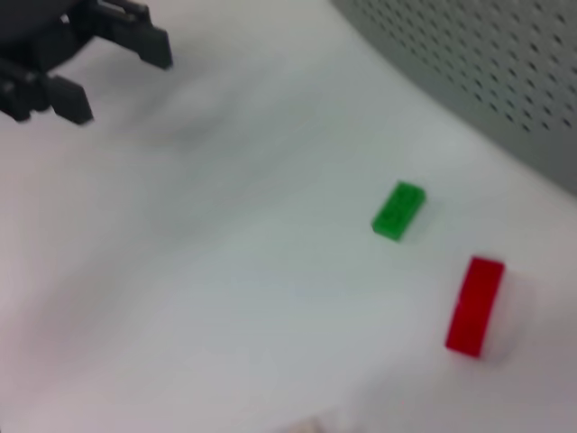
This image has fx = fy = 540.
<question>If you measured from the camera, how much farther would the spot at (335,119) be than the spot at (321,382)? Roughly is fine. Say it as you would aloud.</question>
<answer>Eighty-one millimetres.</answer>
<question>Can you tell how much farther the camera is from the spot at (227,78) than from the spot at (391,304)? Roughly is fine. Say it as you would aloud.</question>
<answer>One hundred twenty-four millimetres.</answer>
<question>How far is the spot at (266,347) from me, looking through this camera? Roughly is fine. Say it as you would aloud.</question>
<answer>Two hundred eighty-seven millimetres.</answer>
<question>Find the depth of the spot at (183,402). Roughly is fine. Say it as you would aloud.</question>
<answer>Two hundred eighty-five millimetres.</answer>
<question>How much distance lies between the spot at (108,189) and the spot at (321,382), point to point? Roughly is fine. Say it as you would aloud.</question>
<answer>Two hundred six millimetres.</answer>
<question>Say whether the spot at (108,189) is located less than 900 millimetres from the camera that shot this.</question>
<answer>Yes.</answer>
